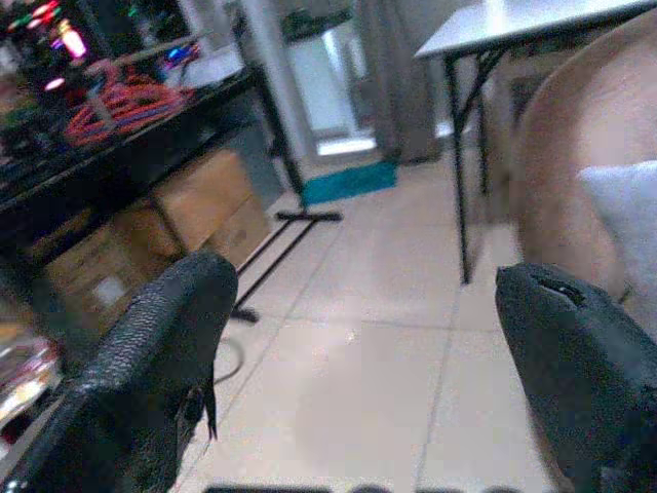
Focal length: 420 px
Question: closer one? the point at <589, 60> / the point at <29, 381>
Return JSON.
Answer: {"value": "point at <589, 60>"}

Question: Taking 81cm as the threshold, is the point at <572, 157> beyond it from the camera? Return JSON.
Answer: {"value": false}

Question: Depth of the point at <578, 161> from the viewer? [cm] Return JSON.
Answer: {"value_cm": 59.7}

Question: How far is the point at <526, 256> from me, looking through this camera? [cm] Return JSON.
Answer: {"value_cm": 62.2}

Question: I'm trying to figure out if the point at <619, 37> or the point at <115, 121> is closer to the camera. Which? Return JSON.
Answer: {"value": "point at <619, 37>"}

